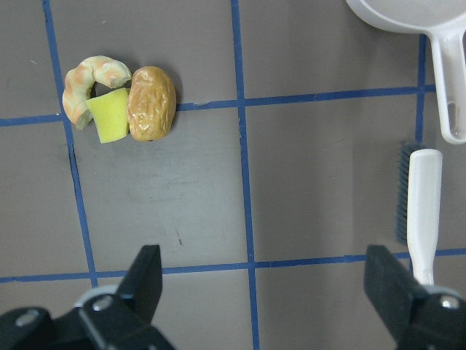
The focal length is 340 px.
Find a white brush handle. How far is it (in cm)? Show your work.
Position in the image: (424, 180)
Endpoints: (407, 215), (438, 217)
Size in pixels = √((438 - 407)² + (217 - 215)²) = 31 px
Real size ≈ 3.7 cm
Depth = focal length × real size / size in pixels = 340 × 3.7 / 31 = 40.6 cm
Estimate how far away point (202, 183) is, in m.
0.462
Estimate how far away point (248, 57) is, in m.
0.426
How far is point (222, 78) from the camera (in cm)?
43.1
